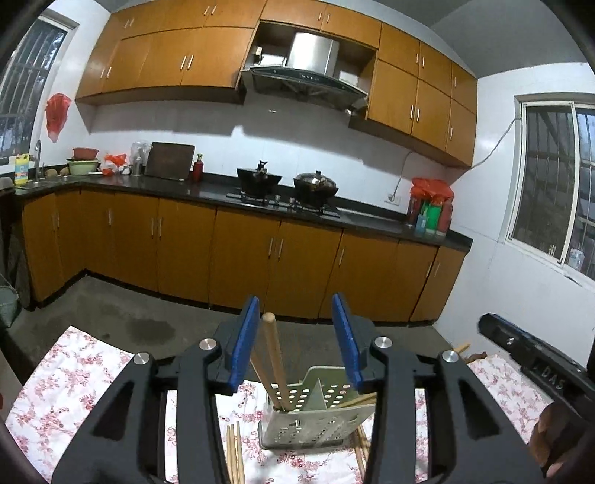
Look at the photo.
So how much further back is the surface at (207,102) than the surface at (206,328), then? Round it.
0.3 m more distance.

Between the perforated metal utensil holder at pixel (316,417) and the surface at (195,81), which is further from where the shot was taken?
Farther: the surface at (195,81)

Camera-to-surface at (378,161) range? Round it.
1.9 m, roughly.

Tell me the distance from the camera to the surface at (225,135). Round it.
Estimated at 1.7 m.

distance from the perforated metal utensil holder at pixel (316,417) to the surface at (207,102)? Round it.
Approximately 2.1 m.

How far into the scene is the surface at (262,409), counting from the camera? Round it.
Roughly 0.3 m.

